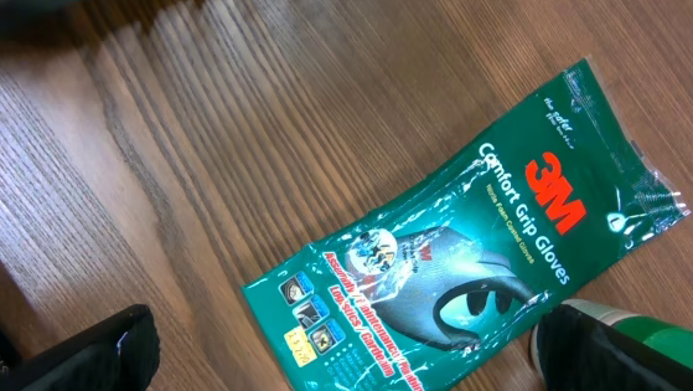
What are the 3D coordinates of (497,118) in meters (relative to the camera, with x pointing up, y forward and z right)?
(0.058, 0.299, 0.114)

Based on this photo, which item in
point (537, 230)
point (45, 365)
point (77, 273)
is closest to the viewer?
point (45, 365)

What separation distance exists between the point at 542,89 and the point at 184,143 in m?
0.252

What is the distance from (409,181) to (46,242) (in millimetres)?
234

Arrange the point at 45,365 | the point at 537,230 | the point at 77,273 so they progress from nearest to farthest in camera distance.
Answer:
the point at 45,365 < the point at 77,273 < the point at 537,230

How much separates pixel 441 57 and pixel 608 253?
186 millimetres

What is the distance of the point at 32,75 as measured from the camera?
252 millimetres

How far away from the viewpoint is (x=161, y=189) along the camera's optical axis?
259 mm

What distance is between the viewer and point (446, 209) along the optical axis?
26.9 centimetres

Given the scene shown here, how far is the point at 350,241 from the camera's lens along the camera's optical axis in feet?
0.862

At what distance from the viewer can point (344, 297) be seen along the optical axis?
0.845ft

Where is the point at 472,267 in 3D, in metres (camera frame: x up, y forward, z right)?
(-0.048, 0.270, 0.085)

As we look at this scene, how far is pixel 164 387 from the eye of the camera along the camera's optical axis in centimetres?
25.2

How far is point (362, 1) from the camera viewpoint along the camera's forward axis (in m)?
0.288

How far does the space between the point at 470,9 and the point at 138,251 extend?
0.291 m

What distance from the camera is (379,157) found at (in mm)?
282

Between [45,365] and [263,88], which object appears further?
[263,88]

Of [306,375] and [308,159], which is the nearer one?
[306,375]

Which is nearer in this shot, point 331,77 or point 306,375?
point 306,375

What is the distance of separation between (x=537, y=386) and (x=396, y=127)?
212mm

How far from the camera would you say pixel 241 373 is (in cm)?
25.9

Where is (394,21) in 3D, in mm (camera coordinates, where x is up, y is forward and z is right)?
(127, 291, 35)

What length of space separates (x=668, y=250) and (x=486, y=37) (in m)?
0.222
